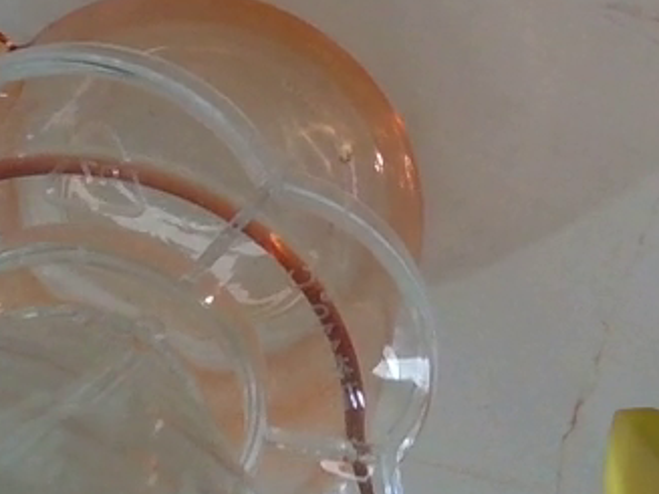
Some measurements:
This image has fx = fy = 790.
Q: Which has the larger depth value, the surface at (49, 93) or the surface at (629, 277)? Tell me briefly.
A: The surface at (629, 277) is deeper.
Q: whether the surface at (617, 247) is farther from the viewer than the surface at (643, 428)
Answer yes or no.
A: Yes
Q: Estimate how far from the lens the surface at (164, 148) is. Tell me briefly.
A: It's 16.4 centimetres away.
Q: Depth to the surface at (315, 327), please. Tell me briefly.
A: 17.7 centimetres or so.
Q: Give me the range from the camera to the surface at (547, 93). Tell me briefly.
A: I'd say 18.3 centimetres.
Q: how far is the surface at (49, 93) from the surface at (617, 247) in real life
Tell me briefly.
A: Approximately 13.9 centimetres.
